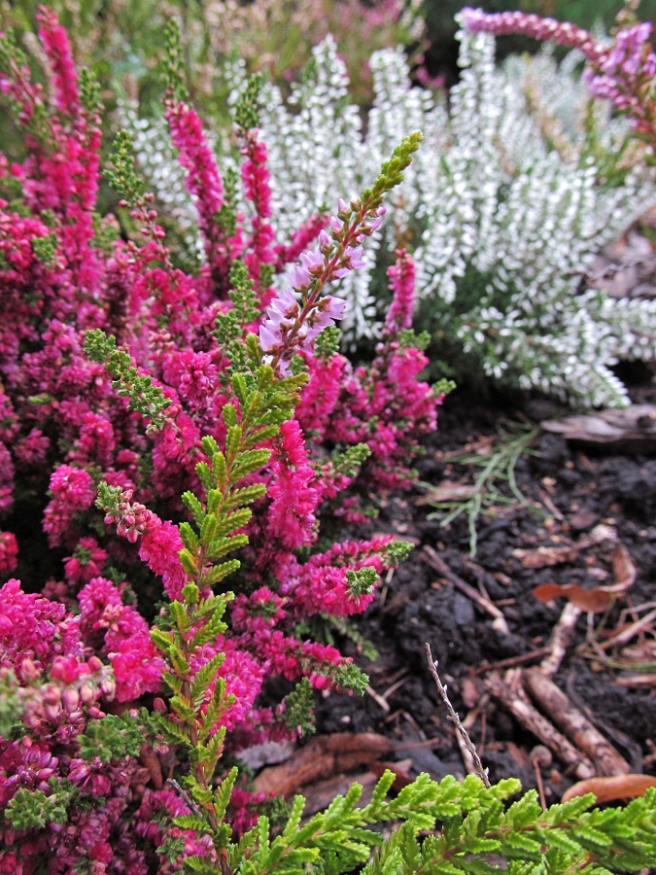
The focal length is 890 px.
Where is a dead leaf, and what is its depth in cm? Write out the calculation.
Position in the image: (323, 760)
Endpoints: (255, 786), (388, 738)
Size in pixels = √((388 - 255)² + (786 - 738)²) = 141 px
True size ≈ 4.7 cm
Distance from the camera = focal length · true size / size in pixels = 890 · 4.7 / 141 = 29.7 cm
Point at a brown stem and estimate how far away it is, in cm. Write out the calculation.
Position in the image: (457, 719)
Endpoints: (424, 646), (487, 786)
Size in pixels = √((487 - 424)² + (786 - 646)²) = 154 px
True size ≈ 3.9 cm
Distance from the camera = focal length · true size / size in pixels = 890 · 3.9 / 154 = 22.5 cm
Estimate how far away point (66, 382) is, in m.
0.280
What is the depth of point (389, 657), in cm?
33.5
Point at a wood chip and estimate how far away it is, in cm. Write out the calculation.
Position in the image: (535, 720)
Endpoints: (490, 673), (590, 777)
Size in pixels = √((590 - 490)² + (777 - 673)²) = 144 px
True size ≈ 5.2 cm
Distance from the camera = focal length · true size / size in pixels = 890 · 5.2 / 144 = 32.1 cm
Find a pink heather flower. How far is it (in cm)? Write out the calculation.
Position in the image: (197, 171)
Endpoints: (180, 103), (213, 266)
Size in pixels = √((213 - 180)² + (266 - 103)²) = 166 px
True size ≈ 5.6 cm
Distance from the camera = focal length · true size / size in pixels = 890 · 5.6 / 166 = 30.0 cm
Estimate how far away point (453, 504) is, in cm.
40.3
